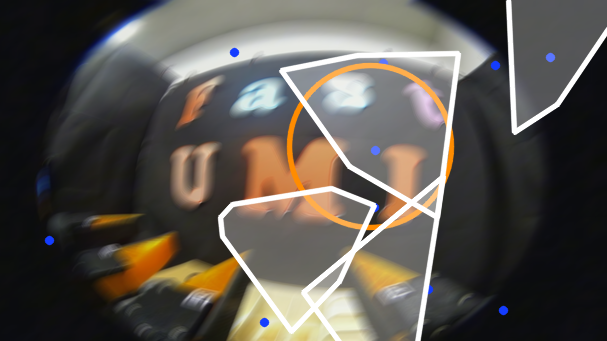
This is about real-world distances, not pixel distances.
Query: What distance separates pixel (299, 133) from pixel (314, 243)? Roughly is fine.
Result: ~44 centimeters
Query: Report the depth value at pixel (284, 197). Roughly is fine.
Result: ~57 centimeters
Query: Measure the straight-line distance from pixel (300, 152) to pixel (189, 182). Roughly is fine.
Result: ~52 centimeters
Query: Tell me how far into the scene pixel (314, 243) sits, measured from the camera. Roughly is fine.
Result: ~54 centimeters
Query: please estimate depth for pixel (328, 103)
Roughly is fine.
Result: ~61 centimeters
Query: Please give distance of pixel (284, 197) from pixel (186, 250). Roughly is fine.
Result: ~62 centimeters
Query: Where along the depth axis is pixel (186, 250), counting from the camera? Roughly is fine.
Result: ~62 centimeters
